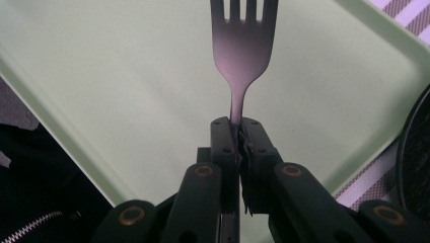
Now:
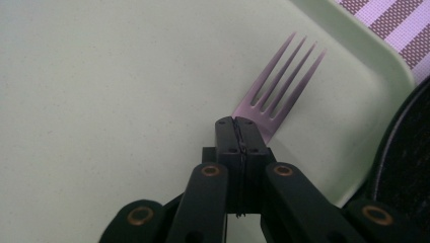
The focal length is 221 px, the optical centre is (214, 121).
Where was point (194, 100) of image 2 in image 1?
[279, 91]
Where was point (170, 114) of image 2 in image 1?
[265, 101]
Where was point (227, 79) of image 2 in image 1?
[301, 74]
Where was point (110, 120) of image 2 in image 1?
[227, 108]
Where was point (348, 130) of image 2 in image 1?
[388, 102]
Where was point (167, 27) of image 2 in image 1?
hidden
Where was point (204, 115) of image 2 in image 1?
[287, 100]
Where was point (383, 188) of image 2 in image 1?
[411, 139]
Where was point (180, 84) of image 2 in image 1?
[269, 81]
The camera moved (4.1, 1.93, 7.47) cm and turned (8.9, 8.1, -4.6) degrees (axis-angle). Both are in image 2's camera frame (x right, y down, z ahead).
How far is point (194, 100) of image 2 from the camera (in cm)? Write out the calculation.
Same point in image 1: (279, 91)
Lens distortion: small
Without the rotation = (279, 91) rotated by (-8.9, -8.1, 4.6) degrees = (247, 130)
Disparity in x = 247 - 194 = 53 px
Pixels from centre = 247 - 214 = 33 px
Depth = (focal length * move right - pixels from centre * move ahead) / disparity = (221 * 4.1 - 33 * 7.47) / 53 = (906.1 - 246.51) / 53 = 659.59 / 53 = 12.4 cm
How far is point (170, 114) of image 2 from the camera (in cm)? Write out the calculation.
Same point in image 1: (265, 101)
Lens distortion: small
Without the rotation = (265, 101) rotated by (-8.9, -8.1, 4.6) degrees = (233, 138)
Disparity in x = 233 - 170 = 63 px
Pixels from centre = 233 - 214 = 19 px
Depth = (focal length * move right - pixels from centre * move ahead) / disparity = (221 * 4.1 - 19 * 7.47) / 63 = (906.1 - 141.93) / 63 = 764.17 / 63 = 12.1 cm
